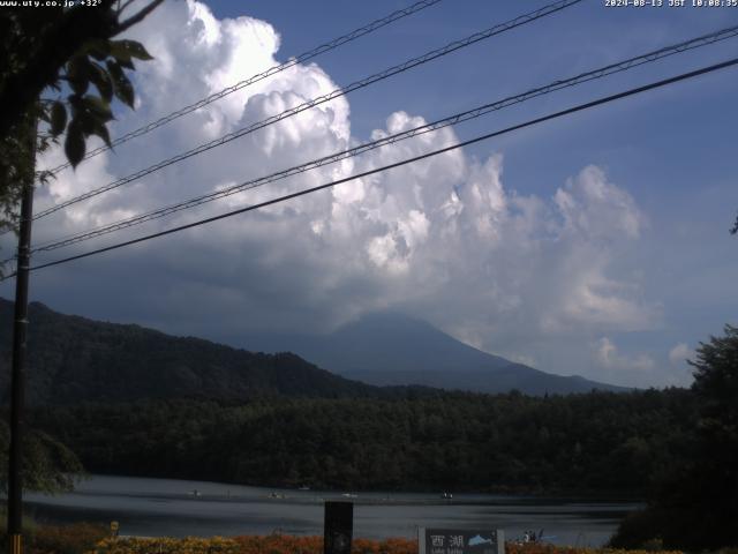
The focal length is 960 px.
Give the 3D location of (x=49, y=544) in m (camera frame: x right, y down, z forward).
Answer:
(-6.77, 5.65, 20.39)

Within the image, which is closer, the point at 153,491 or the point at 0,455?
the point at 0,455

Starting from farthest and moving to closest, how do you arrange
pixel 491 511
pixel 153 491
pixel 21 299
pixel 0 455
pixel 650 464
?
pixel 153 491, pixel 650 464, pixel 491 511, pixel 0 455, pixel 21 299

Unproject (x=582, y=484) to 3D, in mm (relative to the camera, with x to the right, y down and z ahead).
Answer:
(15426, 14927, 69500)

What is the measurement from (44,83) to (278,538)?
16.0m

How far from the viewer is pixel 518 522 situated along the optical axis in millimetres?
41344

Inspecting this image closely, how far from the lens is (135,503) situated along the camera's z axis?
176 ft

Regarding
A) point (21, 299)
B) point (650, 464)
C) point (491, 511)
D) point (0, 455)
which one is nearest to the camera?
point (21, 299)

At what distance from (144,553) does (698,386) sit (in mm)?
25282

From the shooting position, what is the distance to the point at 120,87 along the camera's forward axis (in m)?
5.16

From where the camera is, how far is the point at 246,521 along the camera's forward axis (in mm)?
38000

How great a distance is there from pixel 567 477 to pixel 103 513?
124ft

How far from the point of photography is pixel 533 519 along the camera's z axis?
42.7 metres

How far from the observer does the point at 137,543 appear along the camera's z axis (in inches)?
750

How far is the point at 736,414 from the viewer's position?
27.4 meters

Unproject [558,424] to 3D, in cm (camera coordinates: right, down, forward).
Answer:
(1525, 1182, 7750)

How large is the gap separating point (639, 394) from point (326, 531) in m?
66.0

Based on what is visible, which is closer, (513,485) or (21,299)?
(21,299)

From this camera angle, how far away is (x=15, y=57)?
559 centimetres

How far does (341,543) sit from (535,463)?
215 feet

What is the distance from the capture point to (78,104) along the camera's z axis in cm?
507

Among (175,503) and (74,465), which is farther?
(175,503)

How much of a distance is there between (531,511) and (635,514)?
23.6 meters
